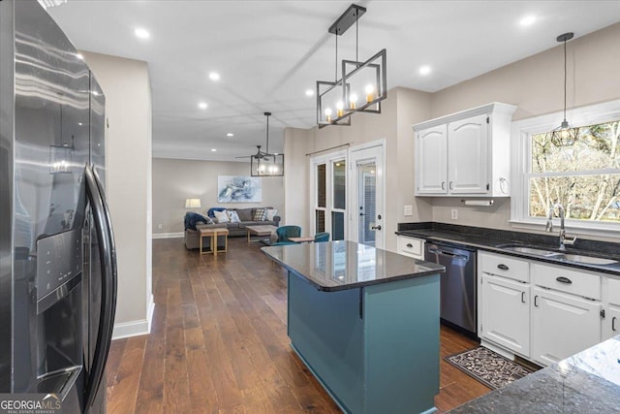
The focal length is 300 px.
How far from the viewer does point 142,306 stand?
9.94 feet

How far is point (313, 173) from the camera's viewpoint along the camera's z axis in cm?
616

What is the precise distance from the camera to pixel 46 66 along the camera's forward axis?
67 centimetres

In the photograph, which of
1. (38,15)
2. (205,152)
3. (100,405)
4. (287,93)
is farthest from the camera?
(205,152)

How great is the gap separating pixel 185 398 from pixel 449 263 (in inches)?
102

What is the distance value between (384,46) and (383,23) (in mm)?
364

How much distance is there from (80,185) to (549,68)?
145 inches

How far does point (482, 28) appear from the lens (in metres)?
2.49

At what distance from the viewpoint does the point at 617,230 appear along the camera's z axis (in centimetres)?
236

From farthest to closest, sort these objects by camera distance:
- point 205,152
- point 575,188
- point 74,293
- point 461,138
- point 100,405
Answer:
point 205,152 > point 461,138 > point 575,188 > point 100,405 > point 74,293

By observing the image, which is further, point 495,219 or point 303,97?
point 303,97

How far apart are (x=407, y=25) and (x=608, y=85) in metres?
1.70

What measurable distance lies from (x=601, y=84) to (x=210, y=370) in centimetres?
396

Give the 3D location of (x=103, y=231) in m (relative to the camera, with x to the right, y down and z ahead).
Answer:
(-0.59, 0.07, 0.84)

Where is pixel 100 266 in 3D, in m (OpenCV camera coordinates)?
(-0.63, 0.18, 0.89)

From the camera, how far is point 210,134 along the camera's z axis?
267 inches

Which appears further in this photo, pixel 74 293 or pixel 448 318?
pixel 448 318

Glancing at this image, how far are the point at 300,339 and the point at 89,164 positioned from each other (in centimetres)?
209

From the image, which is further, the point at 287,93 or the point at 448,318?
the point at 287,93

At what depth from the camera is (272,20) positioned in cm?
240

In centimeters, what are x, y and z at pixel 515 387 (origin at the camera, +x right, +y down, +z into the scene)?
(48, 42, 70)

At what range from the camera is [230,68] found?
3.31 meters

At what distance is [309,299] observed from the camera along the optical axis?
233 cm
